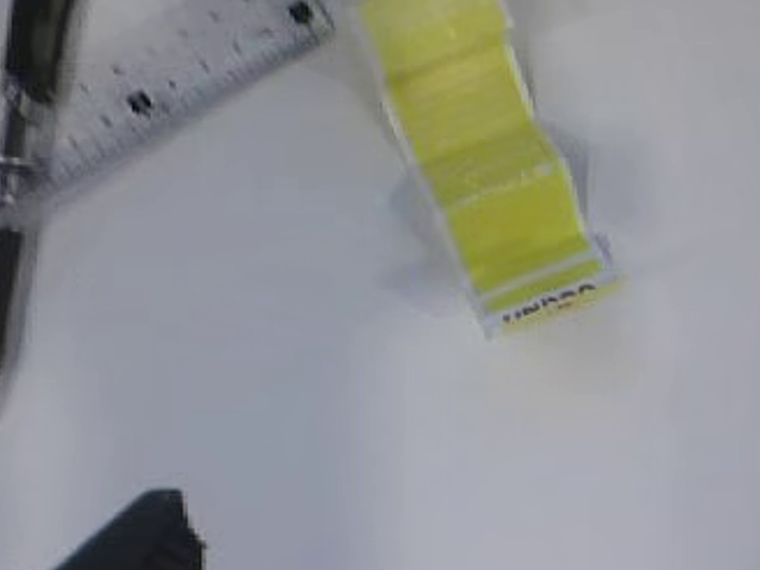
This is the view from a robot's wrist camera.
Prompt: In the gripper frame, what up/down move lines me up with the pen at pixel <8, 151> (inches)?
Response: For the arm to point straight at the pen at pixel <8, 151>, its up/down shift in the tool frame is 0.8 in down.

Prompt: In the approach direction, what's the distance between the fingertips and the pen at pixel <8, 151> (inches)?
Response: Roughly 7.6 in ahead of the tips.

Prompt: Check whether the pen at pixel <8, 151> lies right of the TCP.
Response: No.

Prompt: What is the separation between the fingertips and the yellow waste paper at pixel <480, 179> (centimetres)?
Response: 19.0 cm from the fingertips.

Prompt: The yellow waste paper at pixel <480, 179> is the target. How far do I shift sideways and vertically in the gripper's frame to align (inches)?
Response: Move the gripper 0.2 in to the right and 1.1 in down.

